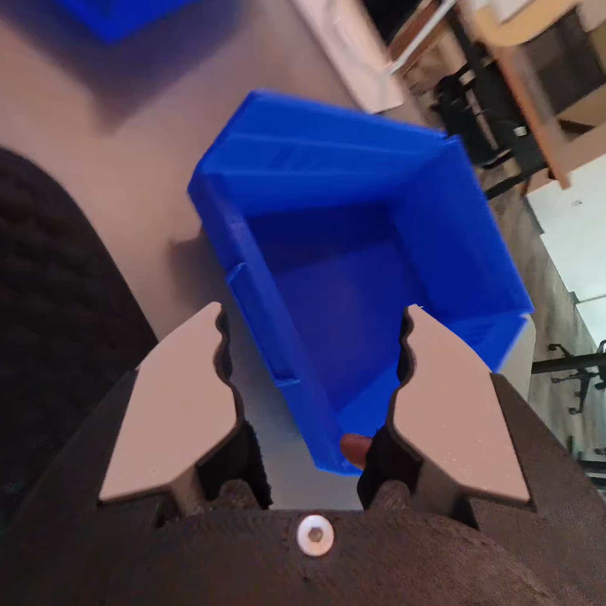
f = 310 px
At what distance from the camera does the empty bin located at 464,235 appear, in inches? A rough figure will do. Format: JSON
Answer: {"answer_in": 14}
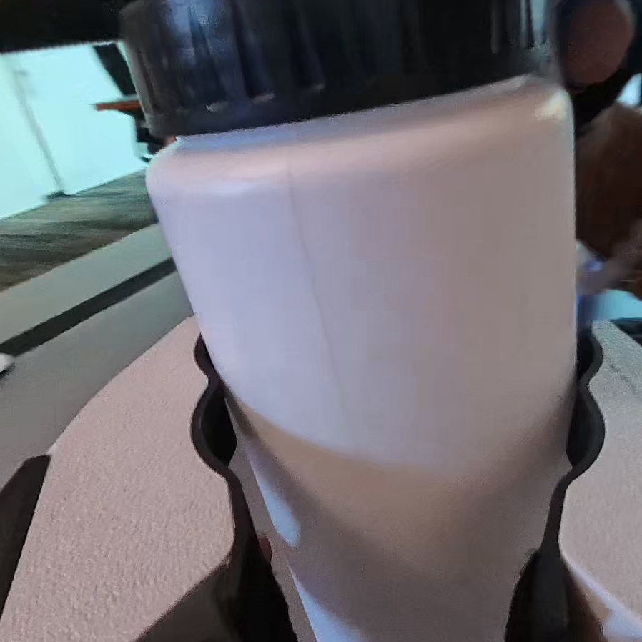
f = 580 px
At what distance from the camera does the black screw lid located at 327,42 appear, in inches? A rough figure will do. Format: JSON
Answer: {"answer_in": 3}
